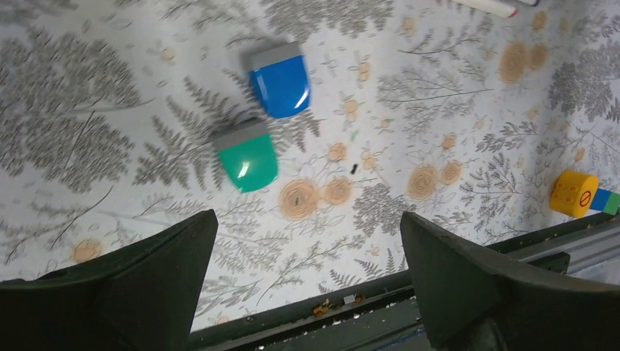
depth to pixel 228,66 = 242 mm.
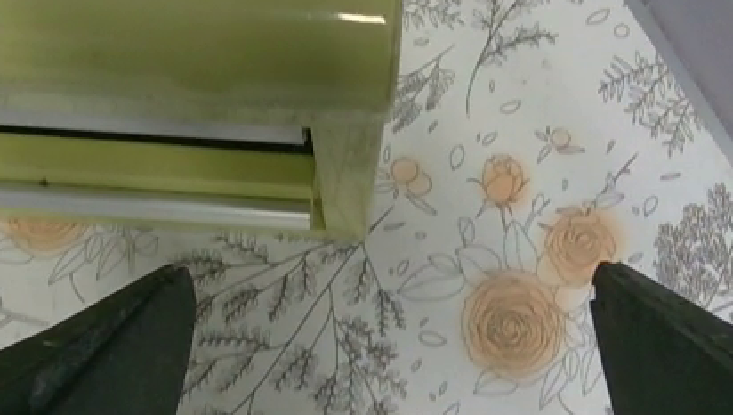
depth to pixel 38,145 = 221 mm.
